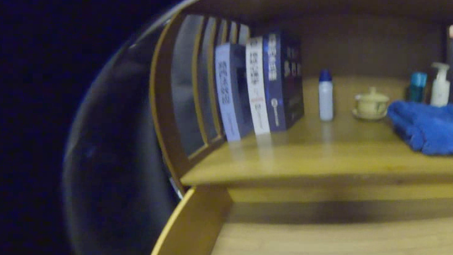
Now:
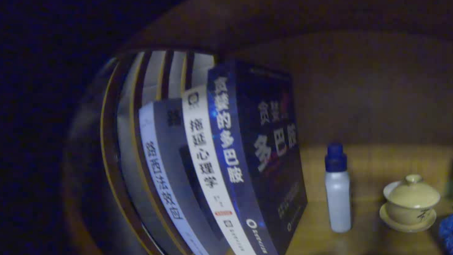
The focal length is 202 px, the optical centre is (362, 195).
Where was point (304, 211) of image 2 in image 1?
[302, 117]
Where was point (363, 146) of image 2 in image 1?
[344, 77]
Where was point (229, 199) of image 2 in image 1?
[263, 90]
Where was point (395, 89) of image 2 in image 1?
[365, 46]
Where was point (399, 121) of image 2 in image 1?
[366, 64]
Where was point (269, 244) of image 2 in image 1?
[282, 118]
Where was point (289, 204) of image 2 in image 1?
[295, 104]
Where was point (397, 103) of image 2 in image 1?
[365, 53]
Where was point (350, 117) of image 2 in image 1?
[335, 61]
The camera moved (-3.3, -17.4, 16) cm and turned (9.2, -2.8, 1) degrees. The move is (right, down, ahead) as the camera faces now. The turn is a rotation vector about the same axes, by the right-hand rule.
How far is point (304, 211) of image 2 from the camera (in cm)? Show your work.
Match in image 1: (302, 117)
Lens distortion: too large to triangulate
Depth ~ 32.4 cm
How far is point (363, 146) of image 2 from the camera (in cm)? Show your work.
Match in image 1: (344, 77)
Lens distortion: too large to triangulate
Depth ~ 31.9 cm
